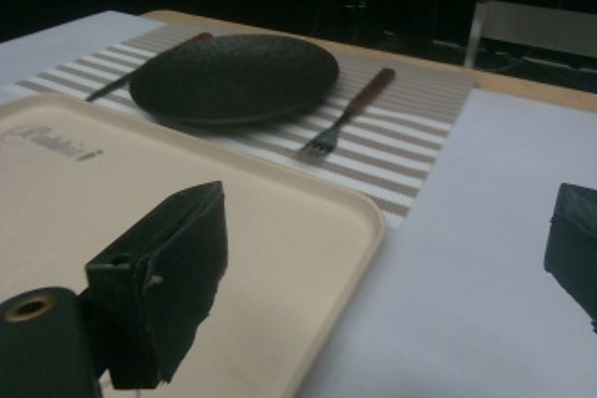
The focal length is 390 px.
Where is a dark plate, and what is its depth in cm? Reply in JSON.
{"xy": [234, 78], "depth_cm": 42.5}
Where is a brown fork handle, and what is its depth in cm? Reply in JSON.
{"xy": [382, 78], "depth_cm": 42.9}
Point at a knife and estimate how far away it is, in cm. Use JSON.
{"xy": [105, 89], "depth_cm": 41.6}
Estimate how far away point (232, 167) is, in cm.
31.0
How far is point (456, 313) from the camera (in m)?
0.218
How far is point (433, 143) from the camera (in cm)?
34.7
